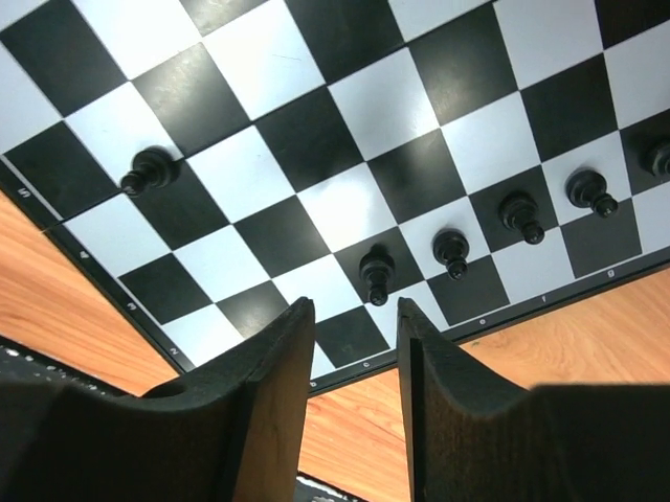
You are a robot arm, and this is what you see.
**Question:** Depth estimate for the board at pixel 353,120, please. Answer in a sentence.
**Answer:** From where the picture was taken, the board at pixel 353,120 is about 17.0 cm away.

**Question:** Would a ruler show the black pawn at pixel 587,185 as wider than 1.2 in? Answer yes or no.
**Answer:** No

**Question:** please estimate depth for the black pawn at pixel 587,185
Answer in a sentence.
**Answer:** In camera coordinates, the black pawn at pixel 587,185 has a depth of 17.8 cm.

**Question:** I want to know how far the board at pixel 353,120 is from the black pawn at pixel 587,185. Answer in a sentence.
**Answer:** The direct distance between the board at pixel 353,120 and the black pawn at pixel 587,185 works out to 9.6 cm.

